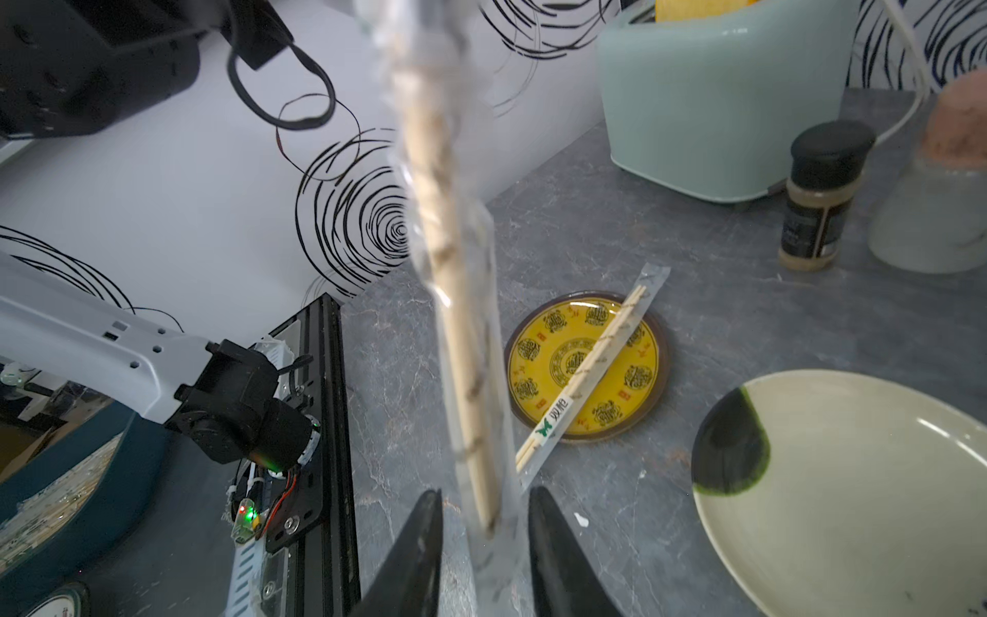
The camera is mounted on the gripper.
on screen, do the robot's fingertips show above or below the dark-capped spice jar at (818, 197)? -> Below.
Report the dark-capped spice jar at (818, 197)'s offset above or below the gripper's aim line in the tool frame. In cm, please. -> 4.4 up
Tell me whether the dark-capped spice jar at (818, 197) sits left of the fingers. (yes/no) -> No.
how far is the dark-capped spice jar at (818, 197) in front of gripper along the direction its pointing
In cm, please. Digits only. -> 19.1
